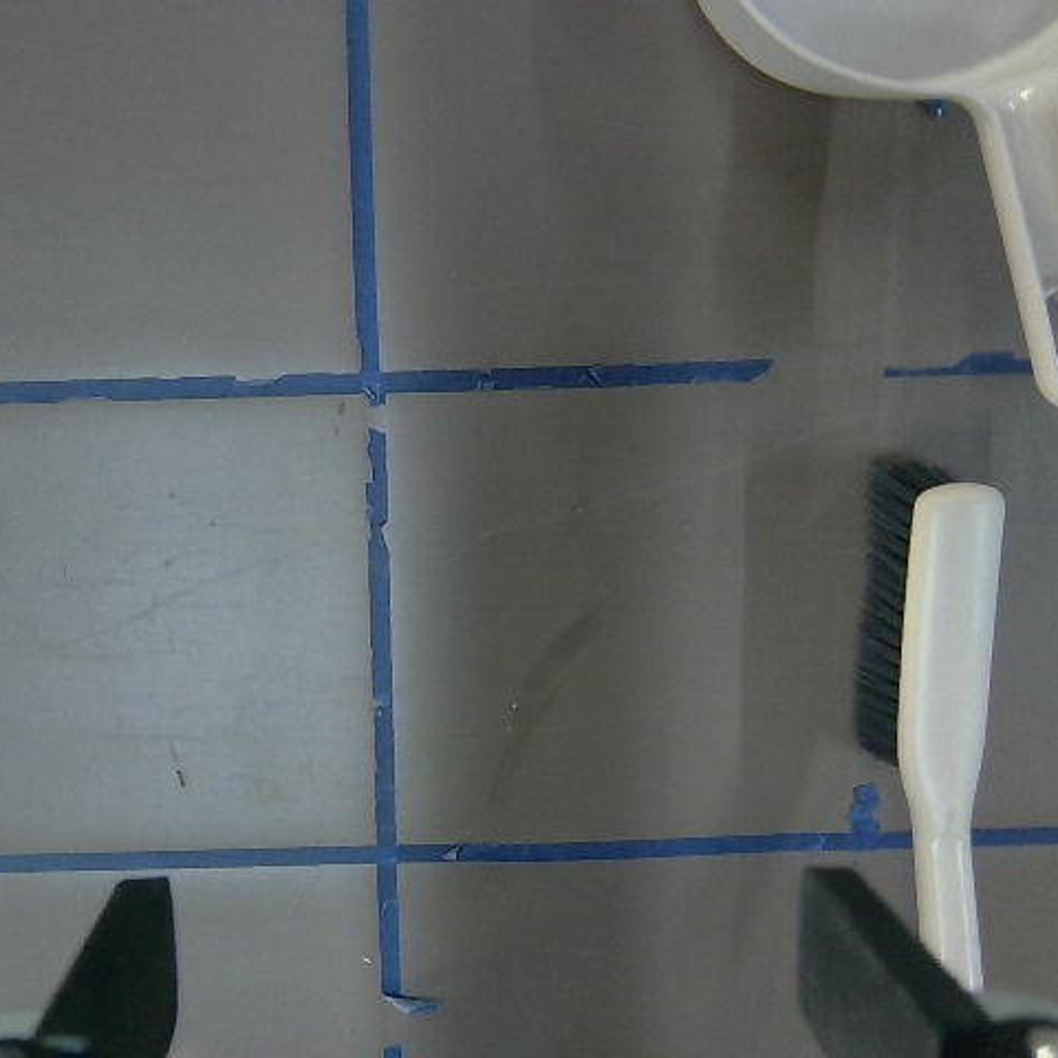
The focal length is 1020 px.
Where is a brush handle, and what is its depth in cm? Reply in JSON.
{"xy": [955, 538], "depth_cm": 43.5}
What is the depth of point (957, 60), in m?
0.44
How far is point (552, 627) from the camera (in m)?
0.50
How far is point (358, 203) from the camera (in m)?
0.46
